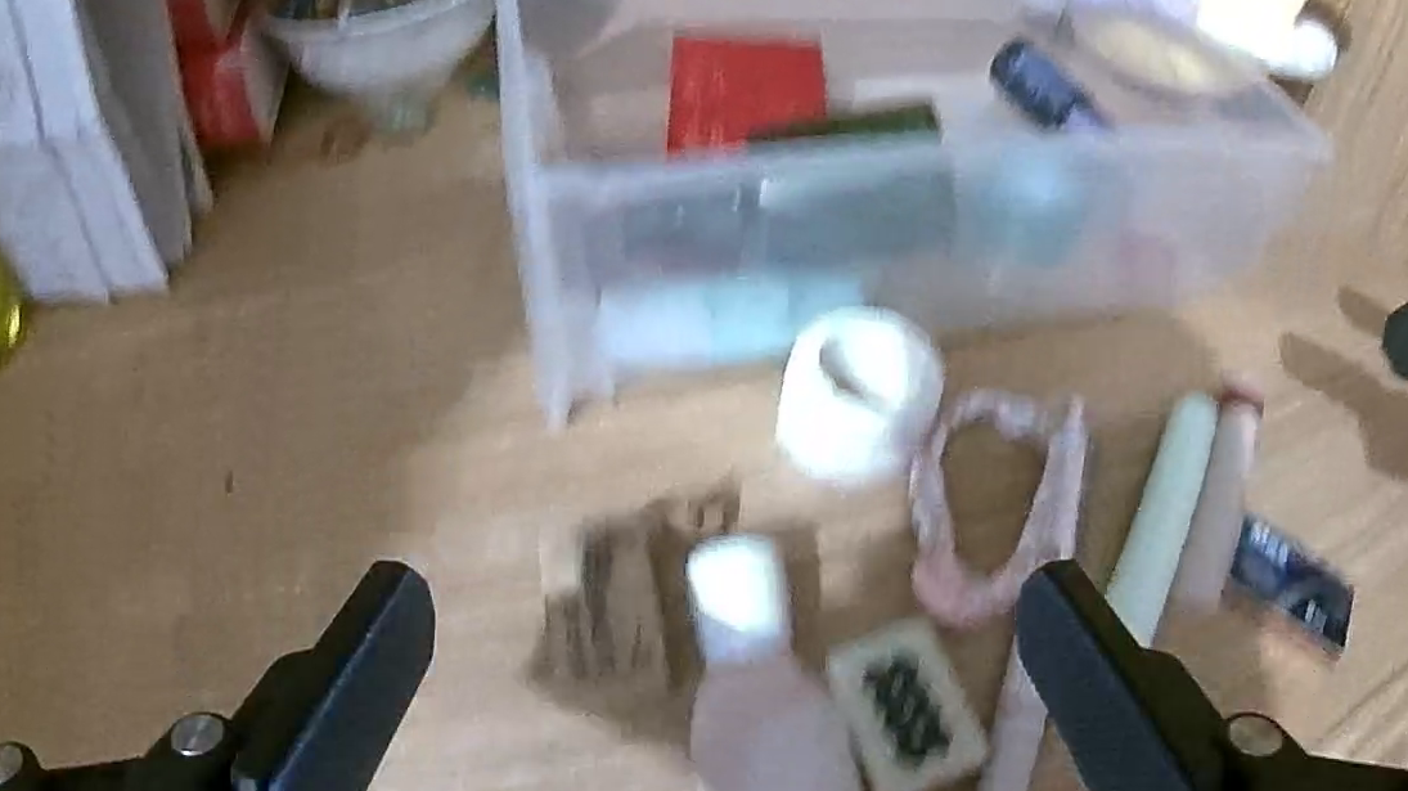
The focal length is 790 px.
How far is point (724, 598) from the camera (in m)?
0.15
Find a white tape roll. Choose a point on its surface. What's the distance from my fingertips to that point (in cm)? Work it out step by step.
Where the fingertips would meet: pixel (724, 562), depth: about 13.1 cm
White tape roll: pixel (858, 403), depth: about 20.0 cm
Ahead = object depth - fingertip depth = 20.0 - 13.1 = 6.9 cm
Right of the fingertips: about 3.4 cm
Down from the fingertips: about -2.3 cm
Straight-line distance = sqrt(ahead^2 + right^2 + down^2) = sqrt(6.9^2 + 3.4^2 + (-2.3)^2) = 8.0 cm
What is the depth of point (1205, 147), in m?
0.19
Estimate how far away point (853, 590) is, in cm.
17.8
